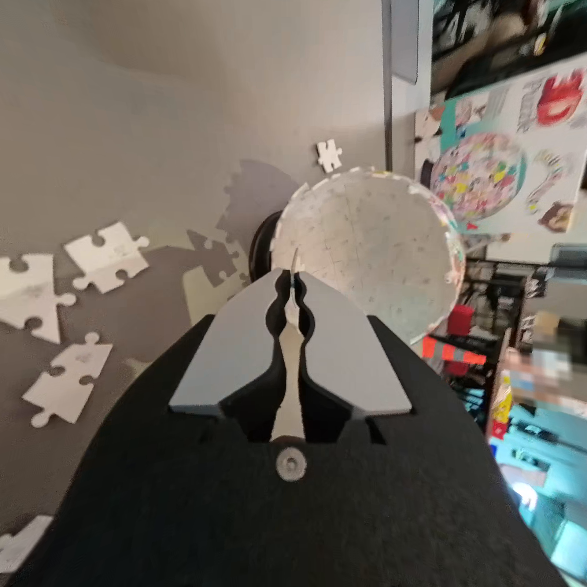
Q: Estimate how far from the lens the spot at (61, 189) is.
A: The spot at (61, 189) appears at a camera distance of 11.3 cm.
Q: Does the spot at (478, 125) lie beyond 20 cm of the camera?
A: yes
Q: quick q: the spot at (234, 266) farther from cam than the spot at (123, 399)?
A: yes
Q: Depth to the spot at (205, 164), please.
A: The spot at (205, 164) is at a depth of 15.9 cm.
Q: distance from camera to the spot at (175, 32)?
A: The distance between the lens and the spot at (175, 32) is 13.6 cm.
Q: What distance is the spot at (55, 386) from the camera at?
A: From the viewpoint of this photo, the spot at (55, 386) is 11.9 cm away.
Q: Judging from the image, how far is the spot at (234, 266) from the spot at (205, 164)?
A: The vector from the spot at (234, 266) to the spot at (205, 164) has a length of 6.9 cm.
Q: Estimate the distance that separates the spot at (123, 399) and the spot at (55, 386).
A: A straight line from the spot at (123, 399) to the spot at (55, 386) would be 9.1 cm long.
